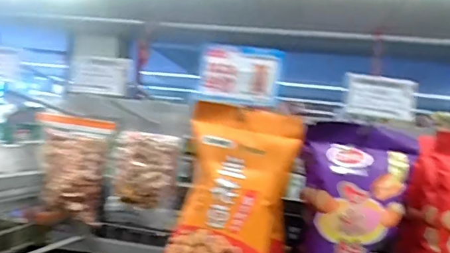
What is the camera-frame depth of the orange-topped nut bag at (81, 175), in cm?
72.0
